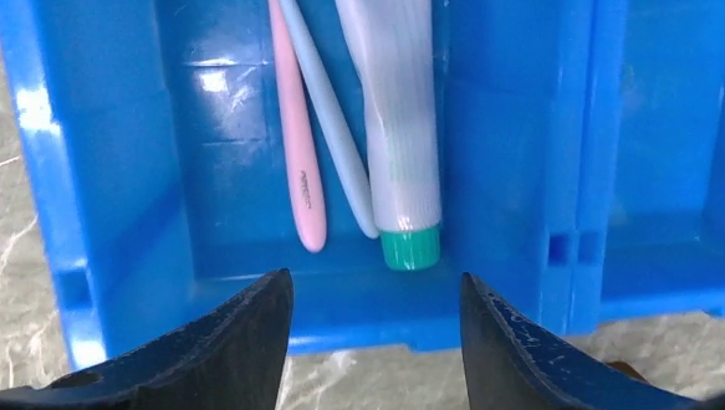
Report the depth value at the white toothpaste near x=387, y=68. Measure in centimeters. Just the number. 22.6
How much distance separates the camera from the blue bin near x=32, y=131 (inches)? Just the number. 5.4
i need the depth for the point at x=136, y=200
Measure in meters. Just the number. 0.189
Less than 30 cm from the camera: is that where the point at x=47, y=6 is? Yes.
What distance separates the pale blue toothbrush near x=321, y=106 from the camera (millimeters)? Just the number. 240
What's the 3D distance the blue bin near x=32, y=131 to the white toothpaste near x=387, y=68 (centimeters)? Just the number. 13.3
